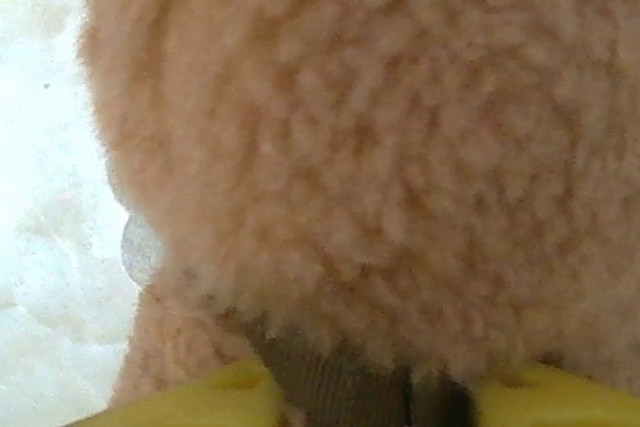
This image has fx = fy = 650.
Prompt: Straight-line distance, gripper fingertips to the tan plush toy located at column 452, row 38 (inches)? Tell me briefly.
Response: Around 2.2 in, I'd say.

